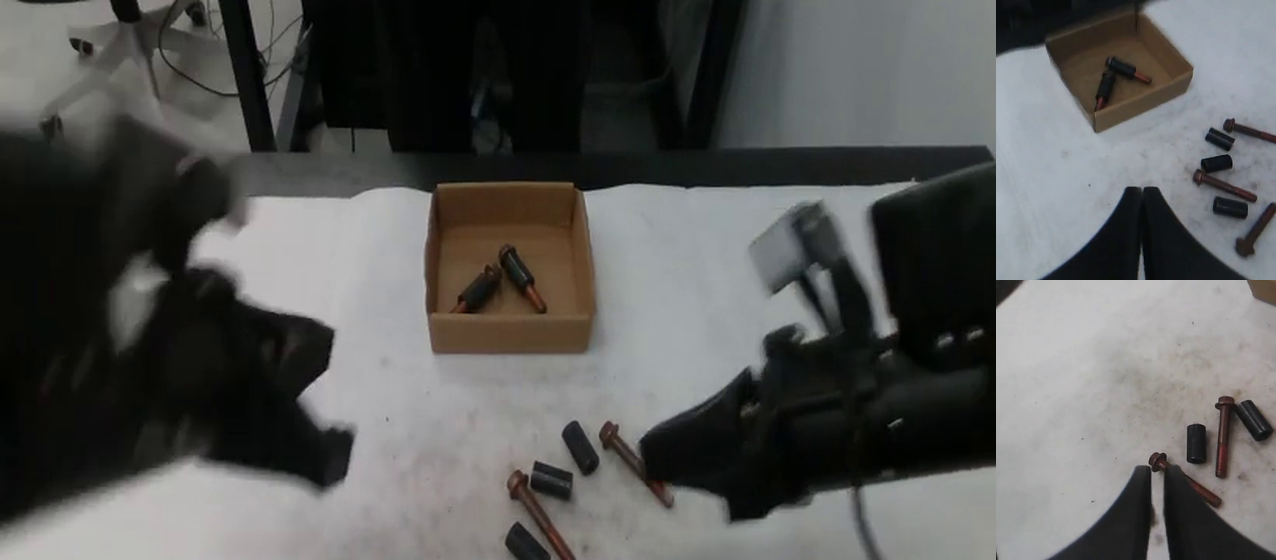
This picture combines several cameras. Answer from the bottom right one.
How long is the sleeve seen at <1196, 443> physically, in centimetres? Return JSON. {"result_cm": 3.7}
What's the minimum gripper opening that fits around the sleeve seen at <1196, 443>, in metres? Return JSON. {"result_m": 0.018}
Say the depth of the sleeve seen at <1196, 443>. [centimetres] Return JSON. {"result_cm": 25.8}
